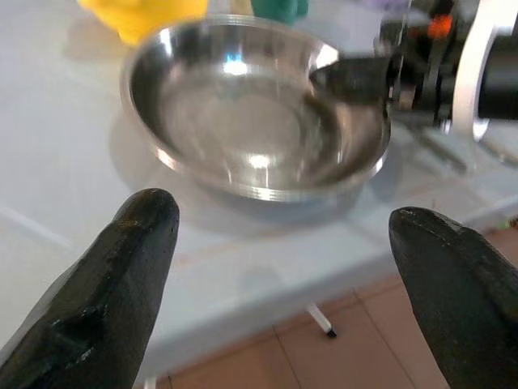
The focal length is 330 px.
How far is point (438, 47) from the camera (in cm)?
17.6
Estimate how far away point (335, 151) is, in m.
0.230
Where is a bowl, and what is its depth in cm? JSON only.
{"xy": [218, 92], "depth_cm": 25.1}
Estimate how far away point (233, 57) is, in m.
0.265
